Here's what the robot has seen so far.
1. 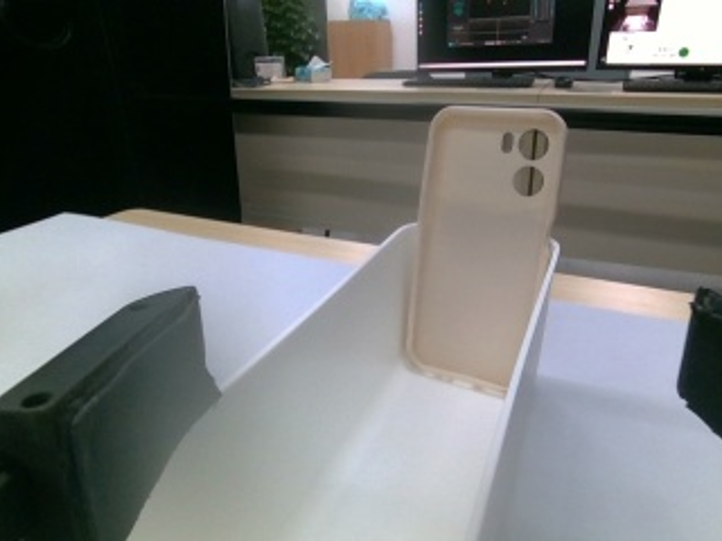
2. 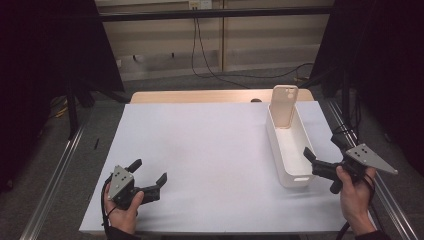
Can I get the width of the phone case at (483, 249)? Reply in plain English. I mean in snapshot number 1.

Looks like 7.9 centimeters.

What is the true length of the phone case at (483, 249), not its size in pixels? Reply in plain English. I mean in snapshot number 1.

Roughly 16.7 centimeters.

